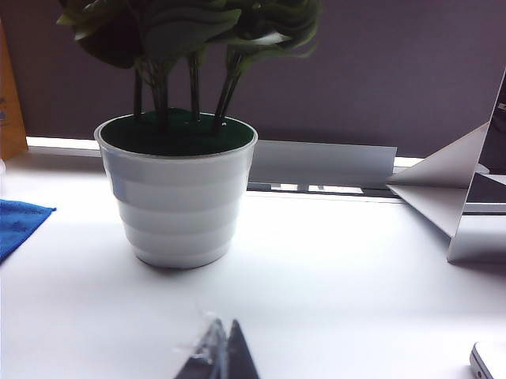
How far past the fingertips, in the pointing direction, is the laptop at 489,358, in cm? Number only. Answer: 11.3
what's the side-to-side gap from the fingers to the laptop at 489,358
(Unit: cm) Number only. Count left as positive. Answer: -18.3
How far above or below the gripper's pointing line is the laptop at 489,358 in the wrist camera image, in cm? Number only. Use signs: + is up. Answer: -16.5
